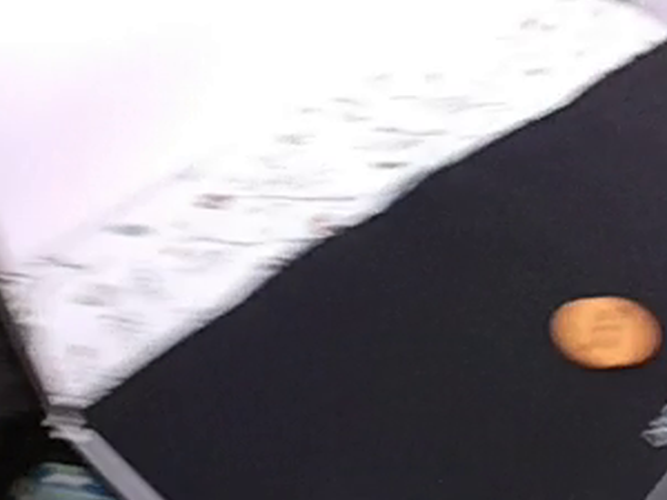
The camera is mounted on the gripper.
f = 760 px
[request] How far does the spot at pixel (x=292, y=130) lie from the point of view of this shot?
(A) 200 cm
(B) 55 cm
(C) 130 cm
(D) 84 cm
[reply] (B)
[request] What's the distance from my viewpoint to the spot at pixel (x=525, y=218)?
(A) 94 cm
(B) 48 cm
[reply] (B)
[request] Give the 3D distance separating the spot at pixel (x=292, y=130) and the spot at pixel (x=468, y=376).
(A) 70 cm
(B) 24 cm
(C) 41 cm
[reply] (B)
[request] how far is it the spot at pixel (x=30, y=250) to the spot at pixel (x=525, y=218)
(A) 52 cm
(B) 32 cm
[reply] (B)
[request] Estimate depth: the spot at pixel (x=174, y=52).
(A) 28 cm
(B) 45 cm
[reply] (B)
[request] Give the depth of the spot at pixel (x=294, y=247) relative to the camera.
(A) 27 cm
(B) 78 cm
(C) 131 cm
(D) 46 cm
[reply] (D)
